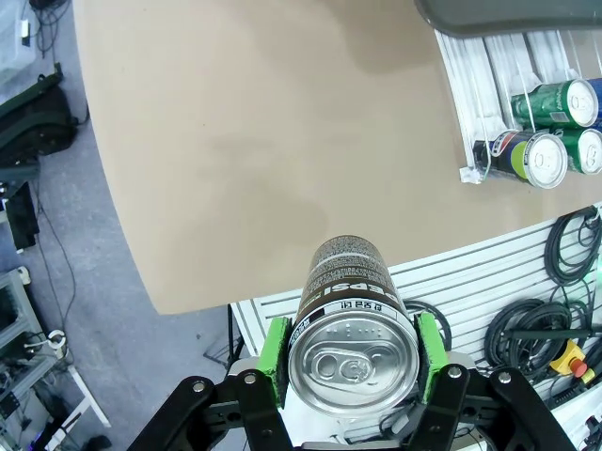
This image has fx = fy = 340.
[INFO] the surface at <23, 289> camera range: 1464 mm
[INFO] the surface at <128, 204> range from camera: 457 mm
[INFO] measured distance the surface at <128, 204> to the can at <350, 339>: 443 mm
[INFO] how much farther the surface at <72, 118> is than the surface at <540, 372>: 655 mm
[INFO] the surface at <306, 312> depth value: 129 mm
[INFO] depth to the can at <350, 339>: 114 mm
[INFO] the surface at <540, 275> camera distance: 597 mm
